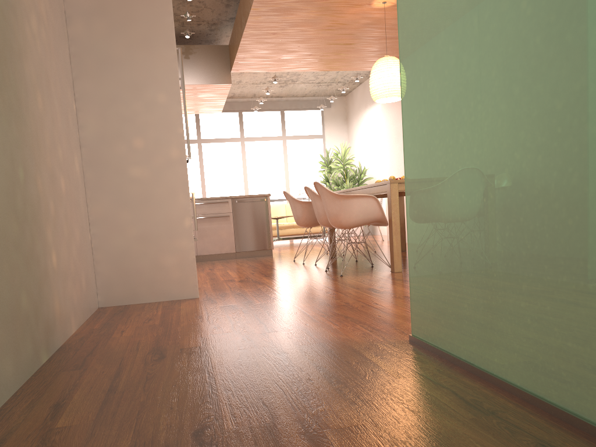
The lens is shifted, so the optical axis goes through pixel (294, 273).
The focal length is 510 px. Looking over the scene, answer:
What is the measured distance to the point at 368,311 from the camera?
114 inches

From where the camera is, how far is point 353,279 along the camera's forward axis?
433 centimetres

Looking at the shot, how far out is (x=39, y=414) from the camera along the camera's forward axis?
1.62 m

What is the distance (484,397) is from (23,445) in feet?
4.27

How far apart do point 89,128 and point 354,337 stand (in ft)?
8.17

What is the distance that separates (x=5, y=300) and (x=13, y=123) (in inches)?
30.9

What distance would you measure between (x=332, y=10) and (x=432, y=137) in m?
4.53

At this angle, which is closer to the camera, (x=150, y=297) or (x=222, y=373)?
(x=222, y=373)

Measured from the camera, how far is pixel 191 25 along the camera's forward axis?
747 cm

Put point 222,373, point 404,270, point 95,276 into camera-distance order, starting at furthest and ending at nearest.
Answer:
point 404,270, point 95,276, point 222,373

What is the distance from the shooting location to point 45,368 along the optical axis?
2164 millimetres

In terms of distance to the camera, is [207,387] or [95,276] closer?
[207,387]

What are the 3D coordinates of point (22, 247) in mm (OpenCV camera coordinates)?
(-1116, -106, 2114)

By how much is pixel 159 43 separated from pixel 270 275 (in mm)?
2259

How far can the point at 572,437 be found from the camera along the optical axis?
1.22m

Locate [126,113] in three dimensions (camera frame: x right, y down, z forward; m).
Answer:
(-1.19, -1.14, 3.64)

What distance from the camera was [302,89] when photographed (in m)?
11.8

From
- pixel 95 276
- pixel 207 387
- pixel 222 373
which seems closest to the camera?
pixel 207 387

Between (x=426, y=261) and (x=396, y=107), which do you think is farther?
(x=396, y=107)

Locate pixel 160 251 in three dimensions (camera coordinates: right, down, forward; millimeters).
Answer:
(-981, -160, 3781)

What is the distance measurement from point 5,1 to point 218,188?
399 inches

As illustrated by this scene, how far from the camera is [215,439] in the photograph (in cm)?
135

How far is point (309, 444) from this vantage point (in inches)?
50.3
